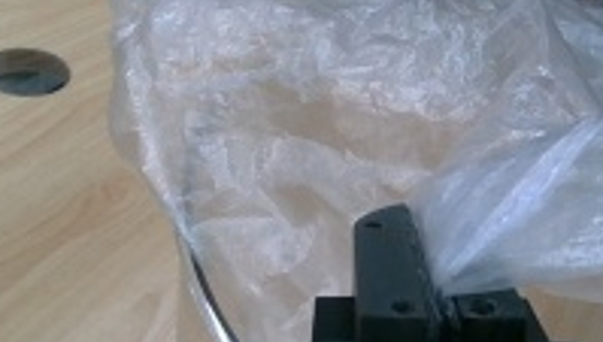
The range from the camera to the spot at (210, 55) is 7.2 in.
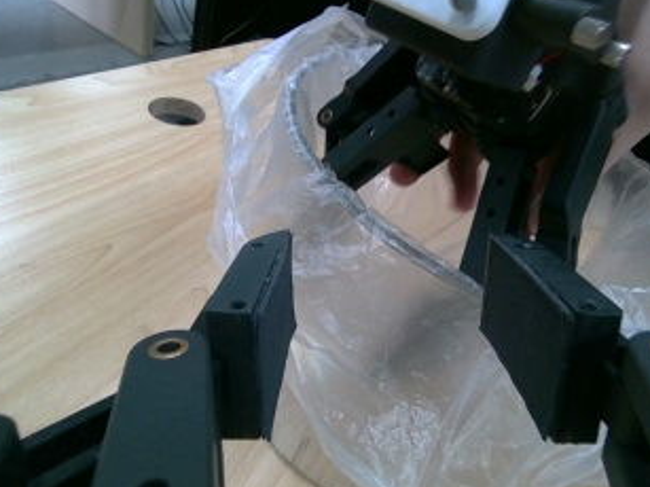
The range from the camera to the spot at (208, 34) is 58.4 in.
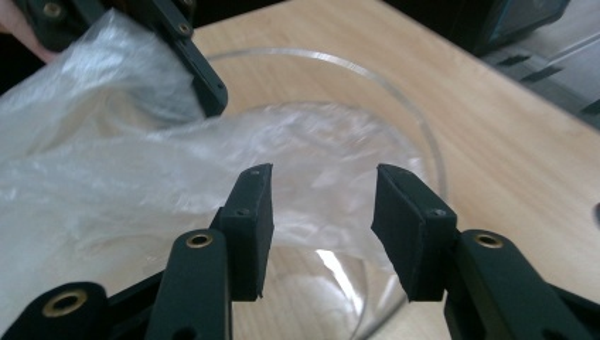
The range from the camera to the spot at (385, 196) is 3.6 in.
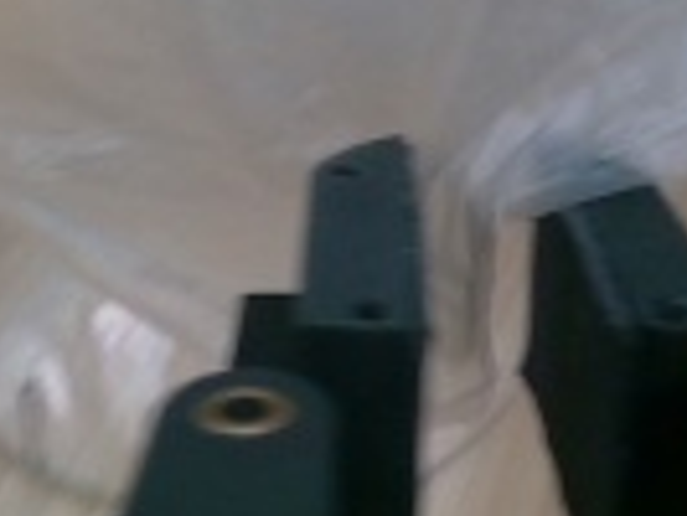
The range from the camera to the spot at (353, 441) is 3.1 in.
